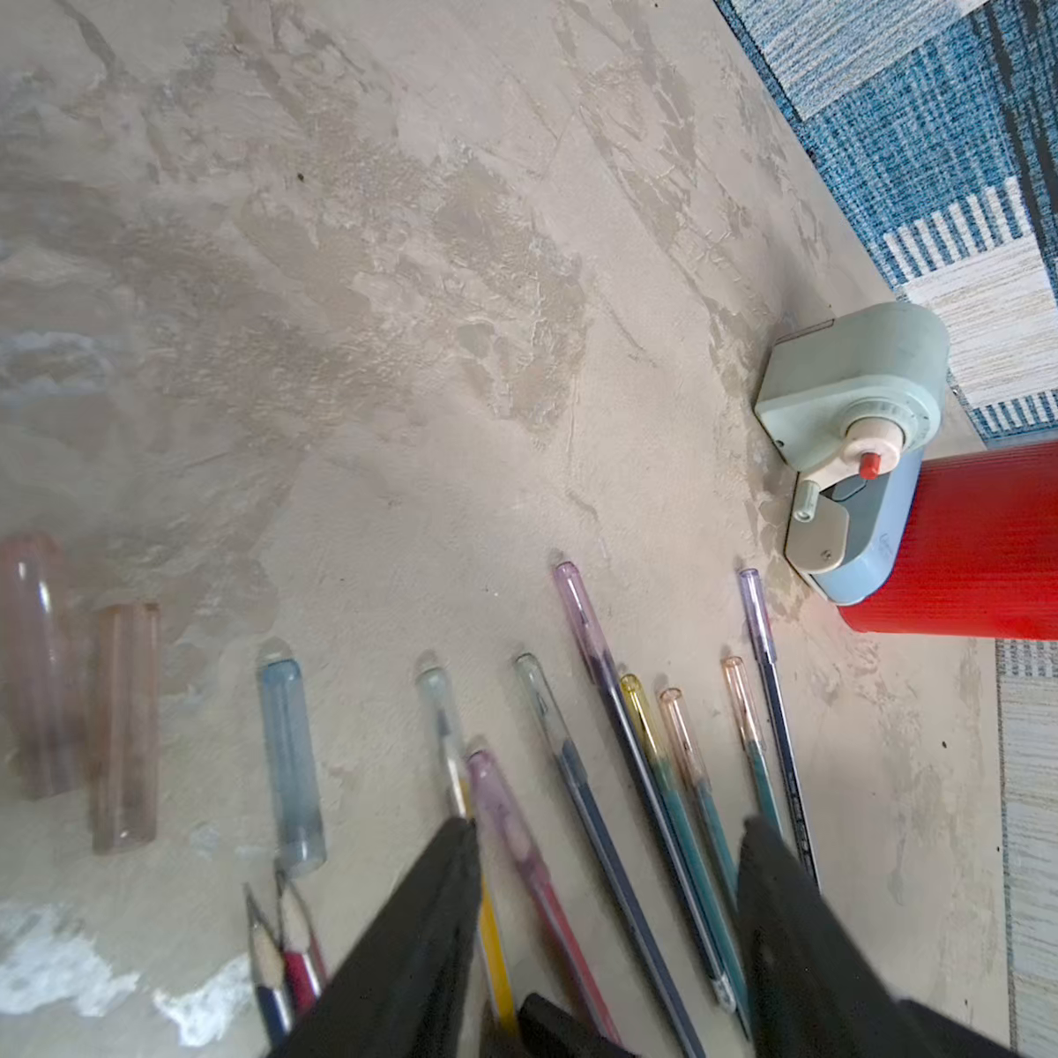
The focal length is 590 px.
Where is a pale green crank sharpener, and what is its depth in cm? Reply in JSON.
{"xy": [856, 376], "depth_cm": 28.7}
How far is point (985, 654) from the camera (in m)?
0.63
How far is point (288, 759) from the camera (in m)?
0.15
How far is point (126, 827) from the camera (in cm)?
12.3
